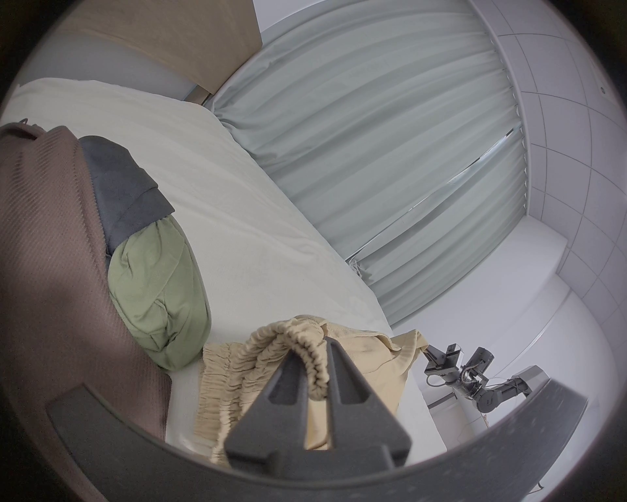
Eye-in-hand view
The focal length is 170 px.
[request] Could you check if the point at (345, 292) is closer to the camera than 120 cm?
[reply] Yes.
